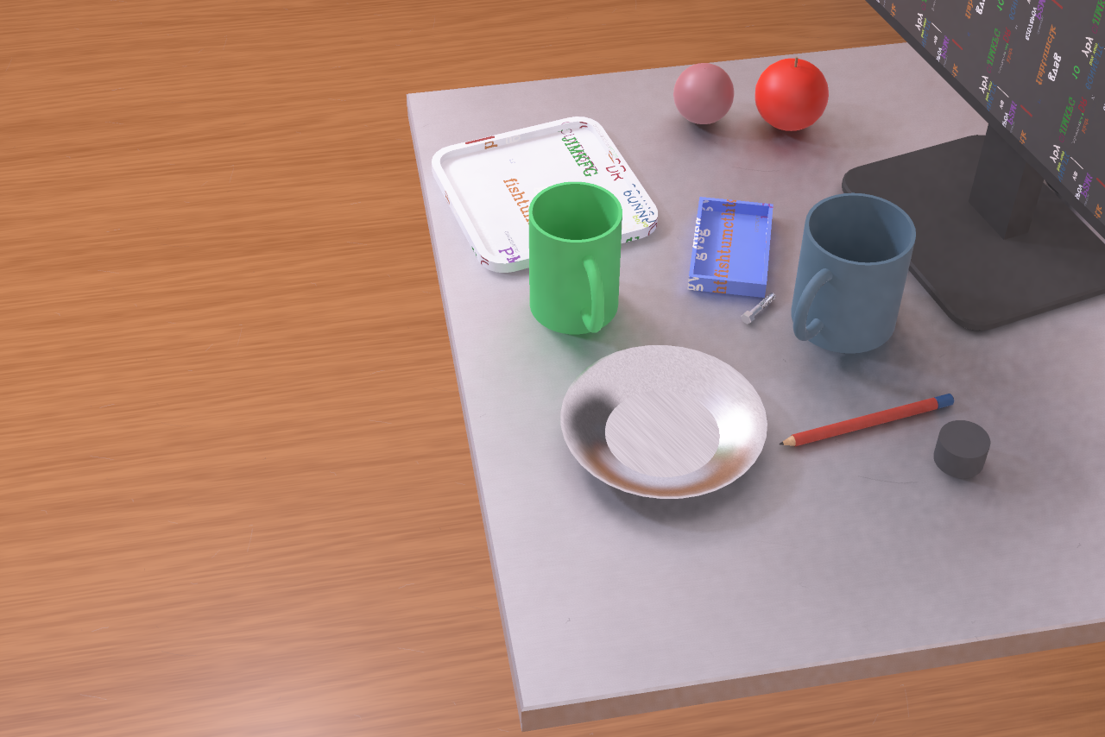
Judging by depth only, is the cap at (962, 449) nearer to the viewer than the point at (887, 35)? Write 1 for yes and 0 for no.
1
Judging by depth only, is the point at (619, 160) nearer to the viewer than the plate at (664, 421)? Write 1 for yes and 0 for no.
0
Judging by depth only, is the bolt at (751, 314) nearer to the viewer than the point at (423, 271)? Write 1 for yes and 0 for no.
1
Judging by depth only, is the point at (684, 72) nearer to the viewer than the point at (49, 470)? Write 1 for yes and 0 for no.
1
